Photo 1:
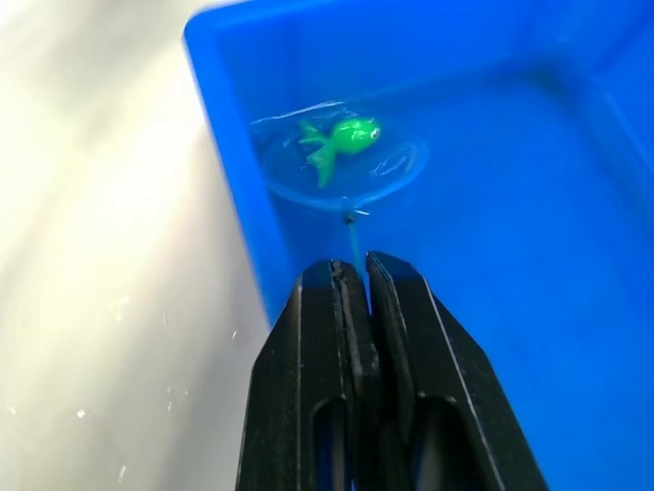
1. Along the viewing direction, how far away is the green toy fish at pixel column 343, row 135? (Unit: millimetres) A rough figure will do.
173 millimeters or so.
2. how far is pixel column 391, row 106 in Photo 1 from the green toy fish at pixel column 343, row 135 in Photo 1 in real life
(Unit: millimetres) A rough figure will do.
35 millimeters or so.
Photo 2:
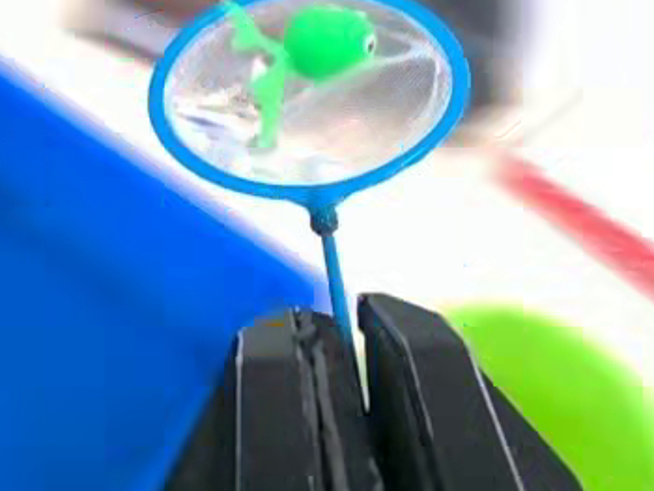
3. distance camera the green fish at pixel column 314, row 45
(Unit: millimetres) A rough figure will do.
It's roughly 180 millimeters from the lens.
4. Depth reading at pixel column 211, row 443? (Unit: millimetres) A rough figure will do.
It's about 65 millimeters away.
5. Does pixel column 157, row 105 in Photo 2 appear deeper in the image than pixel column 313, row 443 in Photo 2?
Yes.
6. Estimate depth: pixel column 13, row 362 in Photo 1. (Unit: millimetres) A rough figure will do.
That's 179 millimeters.
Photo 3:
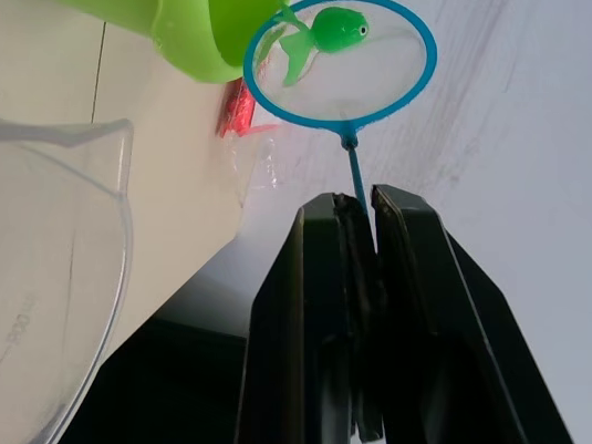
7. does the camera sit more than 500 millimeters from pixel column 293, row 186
Yes.
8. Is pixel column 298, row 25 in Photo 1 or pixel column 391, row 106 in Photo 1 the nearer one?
Looks like pixel column 298, row 25 in Photo 1.
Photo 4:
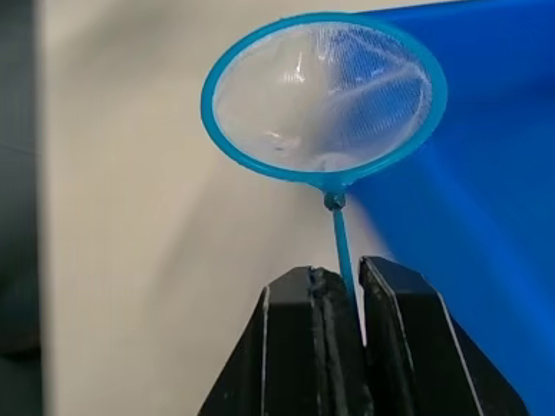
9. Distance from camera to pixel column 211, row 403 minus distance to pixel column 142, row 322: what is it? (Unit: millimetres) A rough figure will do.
That's about -184 millimeters.
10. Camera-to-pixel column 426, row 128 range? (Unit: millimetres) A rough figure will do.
I'd estimate 152 millimeters.
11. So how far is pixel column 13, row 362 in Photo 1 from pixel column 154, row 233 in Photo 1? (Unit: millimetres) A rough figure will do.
Looks like 84 millimeters.
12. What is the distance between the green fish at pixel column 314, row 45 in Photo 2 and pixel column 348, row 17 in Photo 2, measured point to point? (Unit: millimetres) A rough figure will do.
Estimated: 12 millimeters.
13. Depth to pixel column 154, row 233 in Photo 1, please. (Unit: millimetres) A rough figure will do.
It's 204 millimeters away.
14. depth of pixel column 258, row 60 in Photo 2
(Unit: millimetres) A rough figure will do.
Estimated at 180 millimeters.
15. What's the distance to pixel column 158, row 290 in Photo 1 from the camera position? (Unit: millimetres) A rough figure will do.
Its depth is about 193 millimeters.
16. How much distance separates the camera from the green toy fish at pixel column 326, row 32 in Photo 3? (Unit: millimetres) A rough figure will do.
179 millimeters from the camera.
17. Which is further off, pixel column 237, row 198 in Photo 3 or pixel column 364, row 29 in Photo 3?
Pixel column 237, row 198 in Photo 3 is the more distant one.
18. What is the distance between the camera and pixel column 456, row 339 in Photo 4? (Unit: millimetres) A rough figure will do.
66 millimeters, roughly.
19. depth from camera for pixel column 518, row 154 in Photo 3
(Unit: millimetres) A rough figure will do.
It's roughly 595 millimeters from the lens.
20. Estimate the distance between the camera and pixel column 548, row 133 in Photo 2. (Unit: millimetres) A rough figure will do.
Pixel column 548, row 133 in Photo 2 sits about 496 millimeters away.
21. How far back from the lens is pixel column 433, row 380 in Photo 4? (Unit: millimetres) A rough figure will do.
Maybe 61 millimeters.
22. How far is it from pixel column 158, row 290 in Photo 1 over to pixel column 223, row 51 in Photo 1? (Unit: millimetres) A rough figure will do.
They're about 114 millimeters apart.
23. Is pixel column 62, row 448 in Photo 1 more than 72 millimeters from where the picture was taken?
Yes.
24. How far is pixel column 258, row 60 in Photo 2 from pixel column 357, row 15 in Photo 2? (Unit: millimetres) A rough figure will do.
That's roughly 27 millimeters.
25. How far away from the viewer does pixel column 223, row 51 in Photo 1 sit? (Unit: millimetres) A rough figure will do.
Close to 143 millimeters.
